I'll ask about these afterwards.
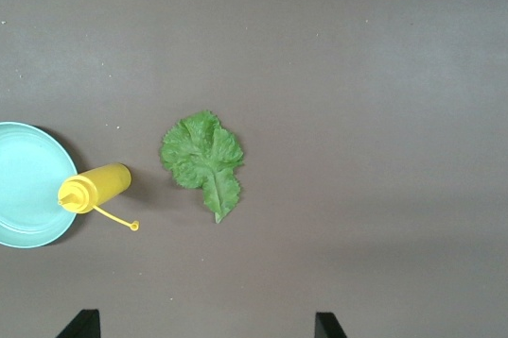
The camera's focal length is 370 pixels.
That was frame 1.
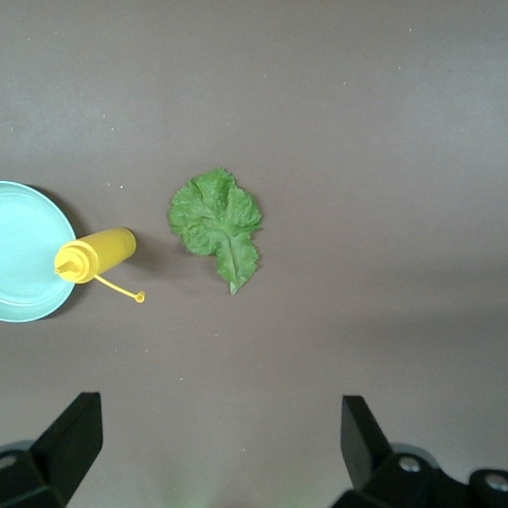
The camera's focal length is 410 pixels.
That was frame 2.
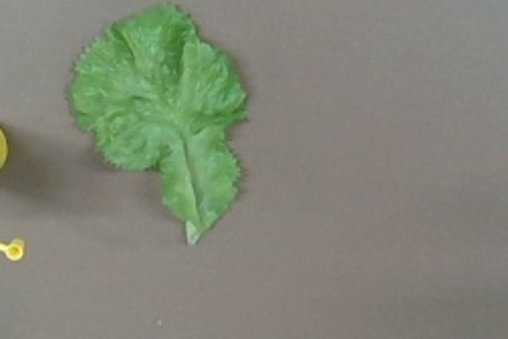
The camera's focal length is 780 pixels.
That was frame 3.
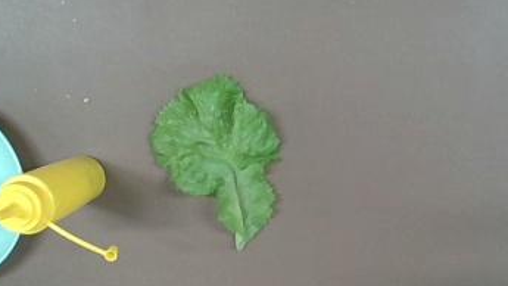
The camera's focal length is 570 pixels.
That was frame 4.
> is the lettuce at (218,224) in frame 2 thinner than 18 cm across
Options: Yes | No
Yes
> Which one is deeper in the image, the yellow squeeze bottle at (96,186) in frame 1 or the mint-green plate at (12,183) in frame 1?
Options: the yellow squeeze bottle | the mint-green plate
the mint-green plate
